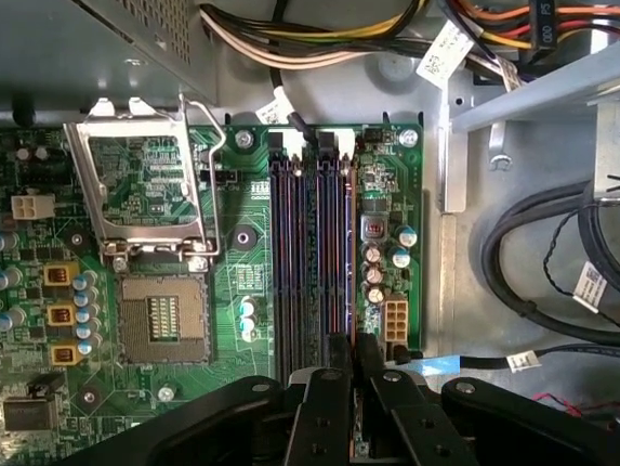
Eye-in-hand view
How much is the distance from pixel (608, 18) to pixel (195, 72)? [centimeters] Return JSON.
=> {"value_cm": 16.3}
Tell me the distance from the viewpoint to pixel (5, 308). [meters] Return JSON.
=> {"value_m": 0.198}
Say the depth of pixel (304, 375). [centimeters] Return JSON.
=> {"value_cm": 12.7}
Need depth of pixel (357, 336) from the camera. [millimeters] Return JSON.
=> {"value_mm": 166}
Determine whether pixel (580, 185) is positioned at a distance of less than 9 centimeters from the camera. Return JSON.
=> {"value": false}
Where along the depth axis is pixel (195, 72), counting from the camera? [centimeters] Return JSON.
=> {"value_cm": 16.0}
